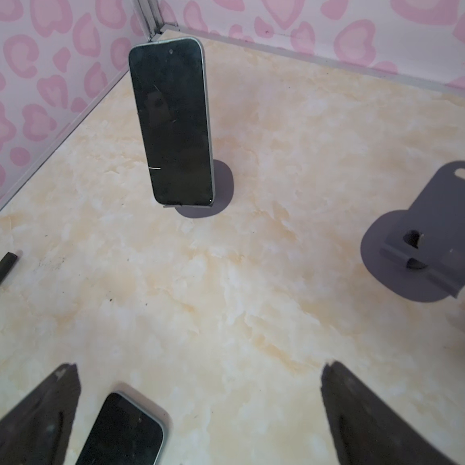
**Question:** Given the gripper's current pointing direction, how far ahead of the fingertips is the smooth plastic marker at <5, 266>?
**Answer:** 244 millimetres along the approach axis.

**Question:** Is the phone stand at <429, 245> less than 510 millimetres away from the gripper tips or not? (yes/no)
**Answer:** yes

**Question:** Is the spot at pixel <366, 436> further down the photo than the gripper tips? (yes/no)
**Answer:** Yes.

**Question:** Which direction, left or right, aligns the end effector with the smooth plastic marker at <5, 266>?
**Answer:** I'm going with left.

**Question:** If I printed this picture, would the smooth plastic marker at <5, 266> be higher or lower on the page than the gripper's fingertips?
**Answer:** The smooth plastic marker at <5, 266> is higher in the picture.

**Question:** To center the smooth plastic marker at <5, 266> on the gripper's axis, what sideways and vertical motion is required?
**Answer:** Shift 266 millimetres to the left and 126 millimetres down.

